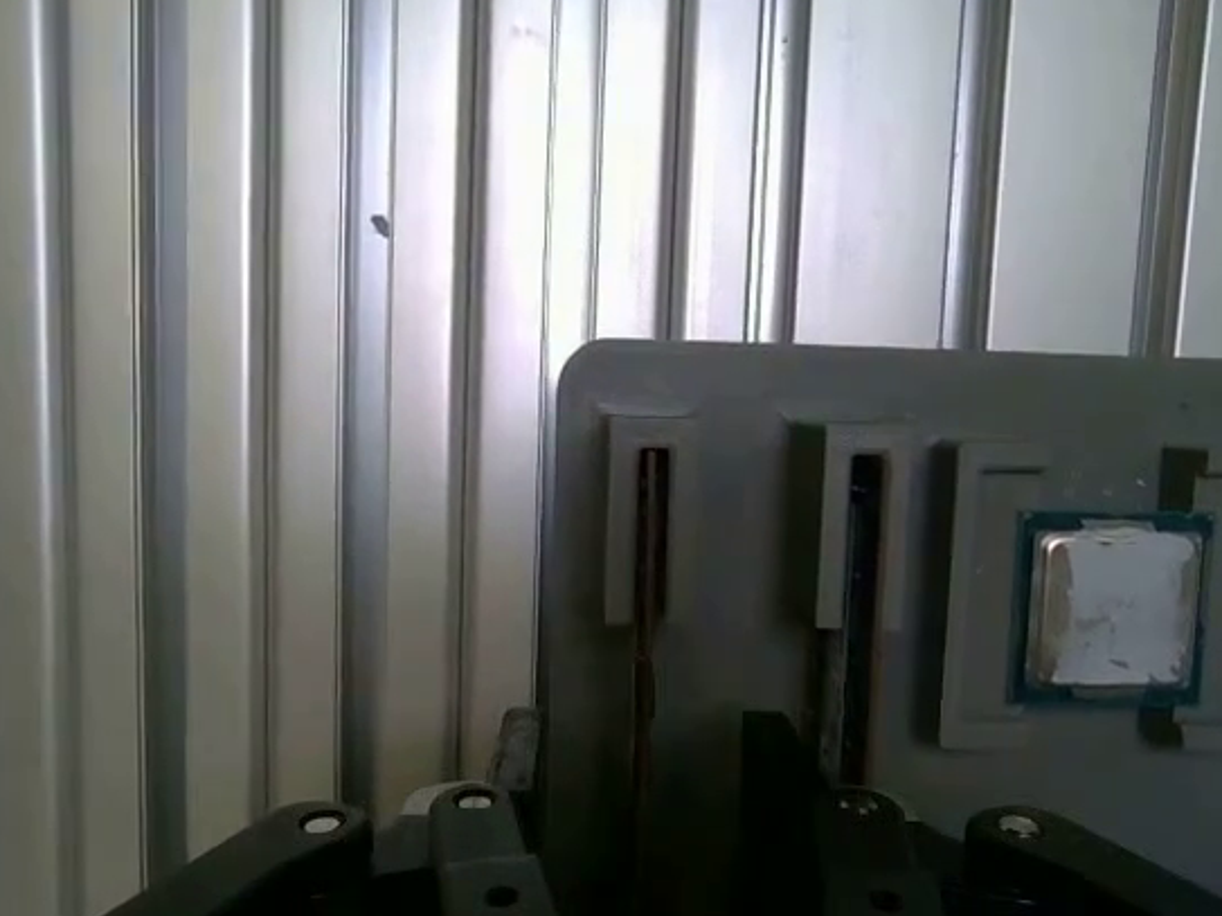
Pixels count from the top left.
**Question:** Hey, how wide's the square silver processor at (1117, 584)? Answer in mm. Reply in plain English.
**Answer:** The square silver processor at (1117, 584) is approximately 31 millimetres in width.

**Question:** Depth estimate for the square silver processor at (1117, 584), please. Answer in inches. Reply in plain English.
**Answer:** In camera coordinates, the square silver processor at (1117, 584) has a depth of 6.4 inches.

